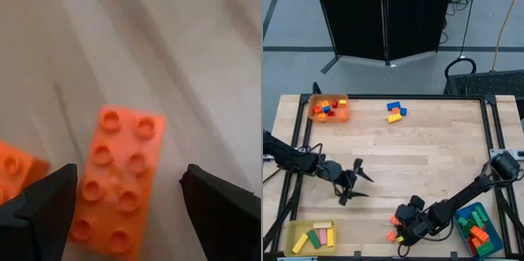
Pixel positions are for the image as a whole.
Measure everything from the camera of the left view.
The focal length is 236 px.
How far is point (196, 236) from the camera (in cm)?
10.9
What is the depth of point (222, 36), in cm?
13.2
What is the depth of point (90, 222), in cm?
9.9
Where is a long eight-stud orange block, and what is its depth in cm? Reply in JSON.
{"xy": [117, 181], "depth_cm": 10.2}
